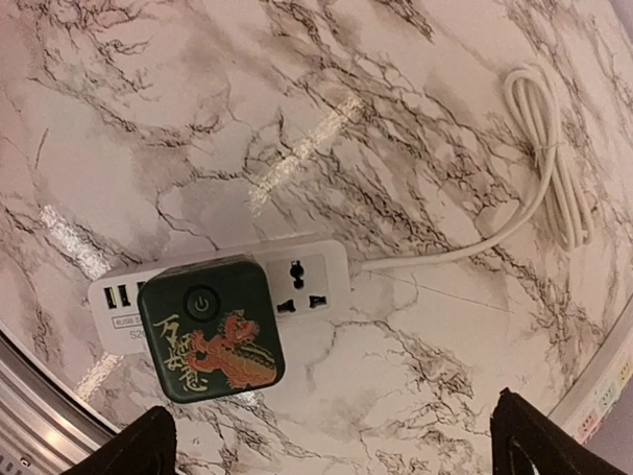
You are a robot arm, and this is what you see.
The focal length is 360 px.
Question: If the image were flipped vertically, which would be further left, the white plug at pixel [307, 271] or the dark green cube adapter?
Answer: the dark green cube adapter

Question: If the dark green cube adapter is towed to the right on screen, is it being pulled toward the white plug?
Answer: yes

